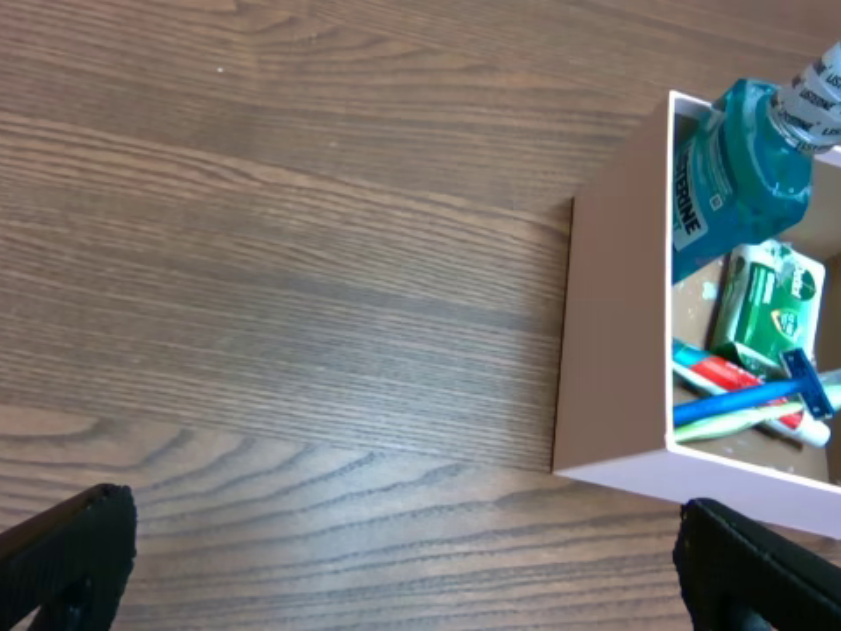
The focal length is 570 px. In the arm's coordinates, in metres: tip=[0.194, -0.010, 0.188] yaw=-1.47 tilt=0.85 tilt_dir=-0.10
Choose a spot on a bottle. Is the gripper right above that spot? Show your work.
Bottle: at (773, 123)
Spot straight below the gripper: (308, 529)
Offset right in the picture: about 0.173 m
Offset up in the picture: about 0.160 m
Picture right, in the arm's axes = (cos(yaw), sin(yaw)) = (cos(-1.47), sin(-1.47)) = (0.101, -0.995)
Picture up, in the arm's axes = (-sin(yaw), cos(yaw)) = (0.995, 0.101)
Move = offset right * picture right + offset up * picture up = 0.173 * (0.101, -0.995) + 0.160 * (0.995, 0.101) = (0.177, -0.156) m
Target = tip + move = (0.194, -0.010) + (0.177, -0.156) = (0.371, -0.166) m
Length of the move = sqrt(0.177^2 + (-0.156)^2) = 0.236 m
Lined up (within 0.02 m)? 0.236 >= 0.02, so no
